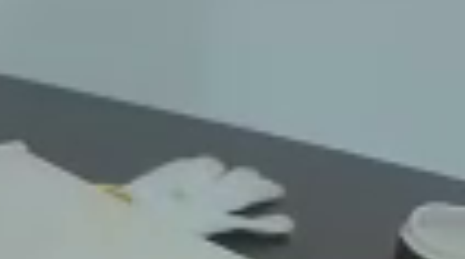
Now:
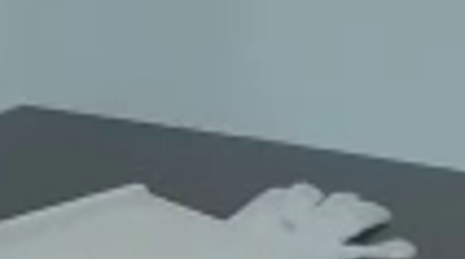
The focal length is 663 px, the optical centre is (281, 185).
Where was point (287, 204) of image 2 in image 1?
[186, 175]
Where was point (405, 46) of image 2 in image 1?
[328, 33]
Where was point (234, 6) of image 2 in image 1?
out of view
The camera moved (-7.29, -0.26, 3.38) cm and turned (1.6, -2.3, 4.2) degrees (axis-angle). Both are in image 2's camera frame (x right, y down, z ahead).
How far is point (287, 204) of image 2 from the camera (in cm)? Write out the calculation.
Same point in image 1: (186, 175)
Lens distortion: small
With the camera's turn undone = (186, 175) rotated by (-1.6, 2.3, -4.2) degrees = (213, 199)
Parallax in x = 213 − 287 = -74 px
Pixels from centre = 213 − 281 = -68 px
Depth = (focal length × move right − pixels from centre × move ahead) / parallax = (663 × (-7.29) − (-68) × 3.38) / (-74) = (-4833.27 − (-229.84)) / (-74) = -4603.43 / (-74) = 62.2 cm
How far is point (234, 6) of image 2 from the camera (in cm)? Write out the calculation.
Same point in image 1: out of view, so can't triangulate
Estimated depth ≈ 84.0 cm
